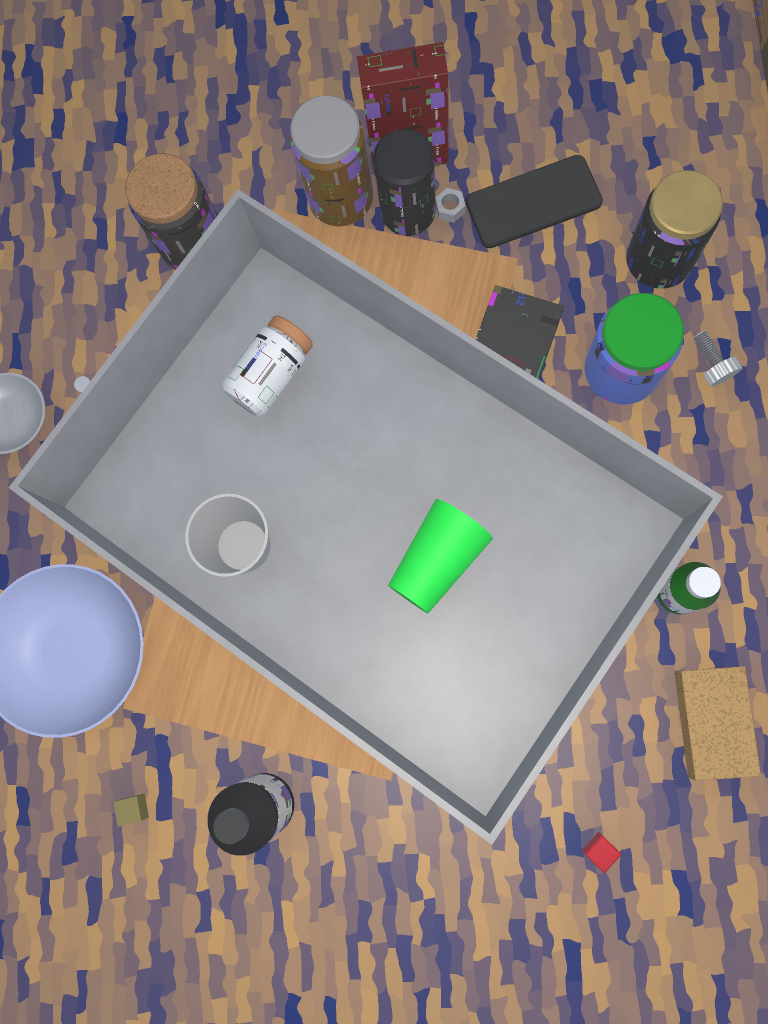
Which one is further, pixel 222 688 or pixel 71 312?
pixel 71 312

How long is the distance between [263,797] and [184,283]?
1.790 ft

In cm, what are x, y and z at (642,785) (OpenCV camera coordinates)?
(27.2, 28.8, 96.7)

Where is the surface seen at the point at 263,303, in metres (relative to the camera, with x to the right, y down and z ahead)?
(-0.143, -0.248, 1.094)

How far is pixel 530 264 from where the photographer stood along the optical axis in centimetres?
108.2

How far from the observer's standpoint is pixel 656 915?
3.095 feet

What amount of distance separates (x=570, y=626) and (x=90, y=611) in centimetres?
53.6

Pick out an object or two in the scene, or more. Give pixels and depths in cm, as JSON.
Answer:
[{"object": "nut", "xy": [446, 197], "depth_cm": 109.5}, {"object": "can", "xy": [405, 181], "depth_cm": 98.2}]

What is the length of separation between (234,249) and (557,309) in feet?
1.232

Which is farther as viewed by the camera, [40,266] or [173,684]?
[40,266]

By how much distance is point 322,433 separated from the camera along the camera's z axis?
1.060m

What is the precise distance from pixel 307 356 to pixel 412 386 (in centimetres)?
12.9

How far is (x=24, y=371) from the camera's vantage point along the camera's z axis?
3.622ft

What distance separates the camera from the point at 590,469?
102.9 centimetres

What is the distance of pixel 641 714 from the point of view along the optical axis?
3.217ft

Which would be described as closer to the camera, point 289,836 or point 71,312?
point 289,836

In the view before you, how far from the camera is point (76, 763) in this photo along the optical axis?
39.93 inches

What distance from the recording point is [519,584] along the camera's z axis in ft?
3.319
